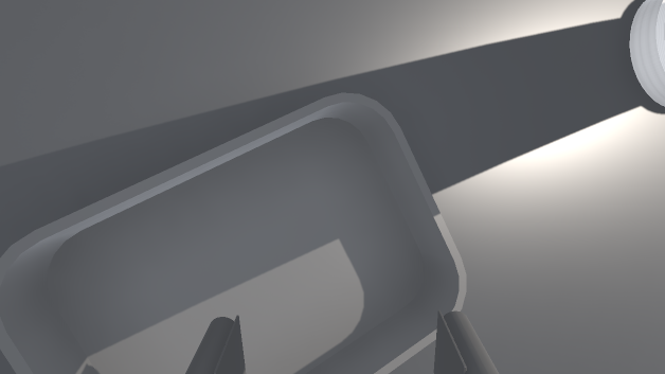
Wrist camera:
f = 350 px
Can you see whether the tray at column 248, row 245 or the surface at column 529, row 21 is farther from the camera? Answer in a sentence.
The surface at column 529, row 21 is deeper.
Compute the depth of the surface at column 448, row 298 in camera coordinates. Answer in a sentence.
The surface at column 448, row 298 sits about 18.2 cm away.
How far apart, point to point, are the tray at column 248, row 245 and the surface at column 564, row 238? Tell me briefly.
About 21.1 cm apart.
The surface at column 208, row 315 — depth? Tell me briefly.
About 17.7 cm from the camera.
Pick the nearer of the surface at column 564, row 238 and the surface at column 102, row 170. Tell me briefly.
The surface at column 102, row 170, it seems.
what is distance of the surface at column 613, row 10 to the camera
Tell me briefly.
Maybe 25.6 cm.
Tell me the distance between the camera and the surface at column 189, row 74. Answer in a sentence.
Its depth is about 17.9 cm.
